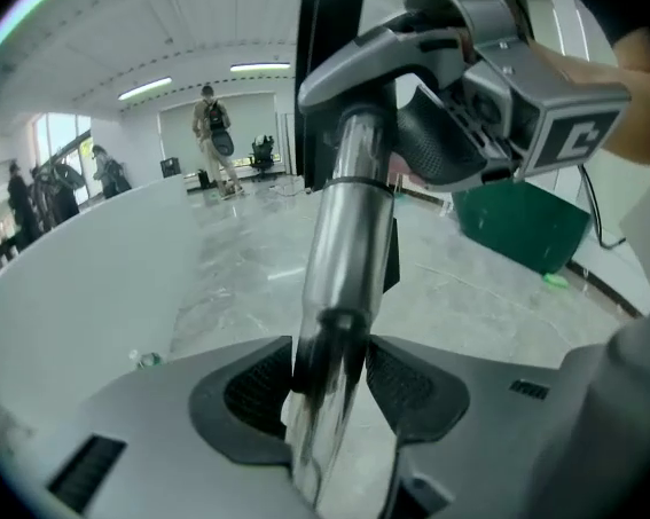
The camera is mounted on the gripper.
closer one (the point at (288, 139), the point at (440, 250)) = the point at (440, 250)
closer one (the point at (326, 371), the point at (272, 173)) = the point at (326, 371)
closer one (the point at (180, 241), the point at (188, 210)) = the point at (180, 241)
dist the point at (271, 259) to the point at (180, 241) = 568 millimeters
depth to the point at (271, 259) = 1030 millimeters
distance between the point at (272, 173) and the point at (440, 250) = 5121 millimeters
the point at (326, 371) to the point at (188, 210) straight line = 1437 millimeters
